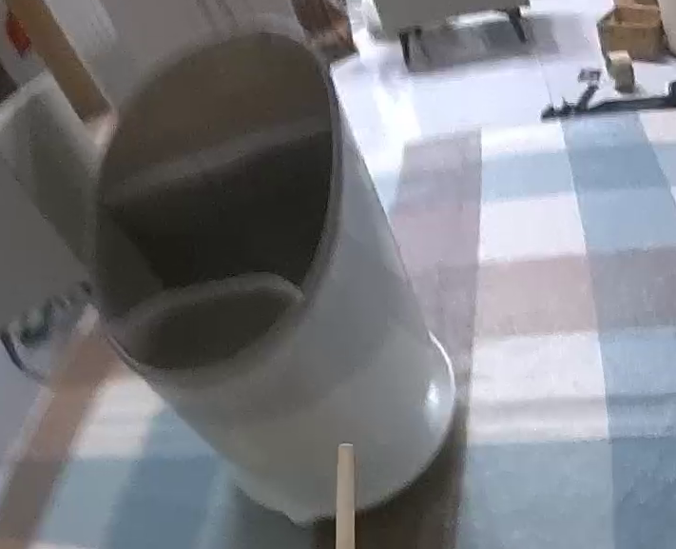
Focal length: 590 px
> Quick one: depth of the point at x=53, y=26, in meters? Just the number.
2.677
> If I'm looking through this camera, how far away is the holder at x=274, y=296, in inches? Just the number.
7.3
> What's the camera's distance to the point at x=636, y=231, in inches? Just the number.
12.4
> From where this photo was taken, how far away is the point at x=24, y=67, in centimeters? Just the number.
304.7
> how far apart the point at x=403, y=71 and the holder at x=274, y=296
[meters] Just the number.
1.622
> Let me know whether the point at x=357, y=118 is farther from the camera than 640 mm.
Yes.
